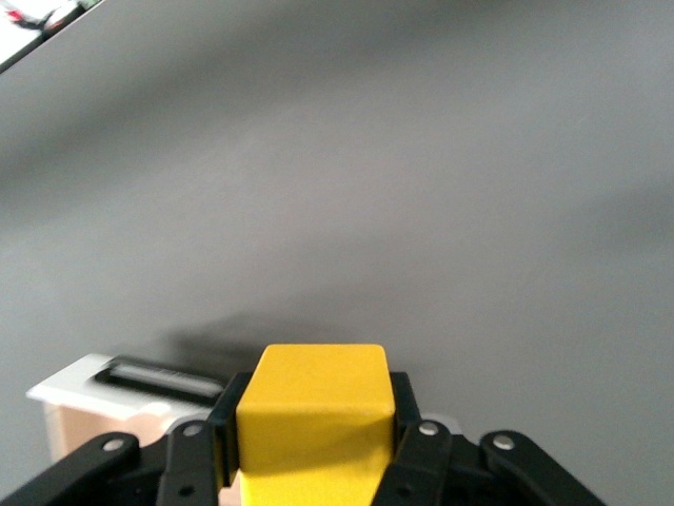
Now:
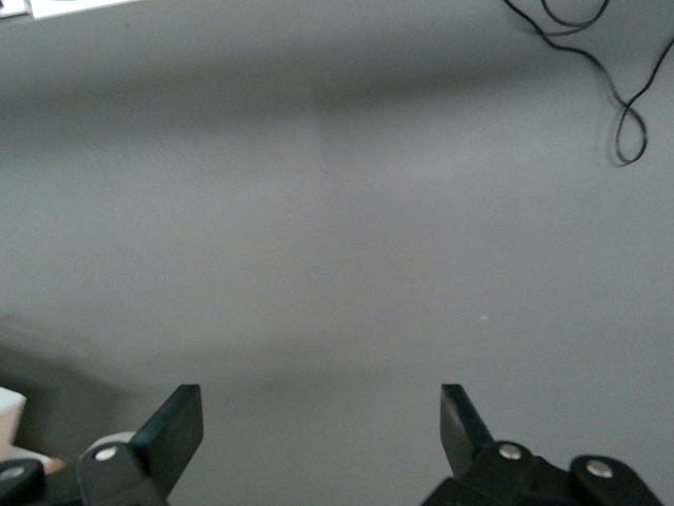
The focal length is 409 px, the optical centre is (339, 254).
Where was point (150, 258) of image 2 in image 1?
[392, 213]
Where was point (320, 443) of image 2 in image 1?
[652, 392]
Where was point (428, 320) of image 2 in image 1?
out of view
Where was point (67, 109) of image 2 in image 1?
[247, 47]
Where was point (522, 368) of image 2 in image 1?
out of view
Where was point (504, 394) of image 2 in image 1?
out of view
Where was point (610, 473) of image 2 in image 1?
on the gripper
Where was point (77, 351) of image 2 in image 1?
[325, 334]
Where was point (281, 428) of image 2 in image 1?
[595, 381]
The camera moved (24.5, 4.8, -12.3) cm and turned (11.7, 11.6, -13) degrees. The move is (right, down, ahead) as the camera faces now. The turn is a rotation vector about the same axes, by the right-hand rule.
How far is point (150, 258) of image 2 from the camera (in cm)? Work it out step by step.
Same point in image 1: (392, 213)
Lens distortion: small
Without the rotation = (392, 213) rotated by (-11.7, -11.6, 13) degrees = (308, 300)
Shift in x = 308 - 150 = 158 px
Pixels from centre = 308 - 339 = -31 px
Depth = (focal length × move right - pixels from centre × move ahead) / shift = (409 × 24.5 - (-31) × (-12.3)) / 158 = (10020.5 - 381.3) / 158 = 9639.2 / 158 = 61.0 cm
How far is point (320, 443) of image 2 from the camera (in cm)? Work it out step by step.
Same point in image 1: (652, 392)
Lens distortion: small
Without the rotation = (652, 392) rotated by (-11.7, -11.6, 13) degrees = (516, 529)
Shift in x = 516 - 320 = 196 px
Pixels from centre = 516 - 339 = 177 px
Depth = (focal length × move right - pixels from centre × move ahead) / shift = (409 × 24.5 - 177 × (-12.3)) / 196 = (10020.5 - (-2177.1)) / 196 = 12197.6 / 196 = 62.2 cm
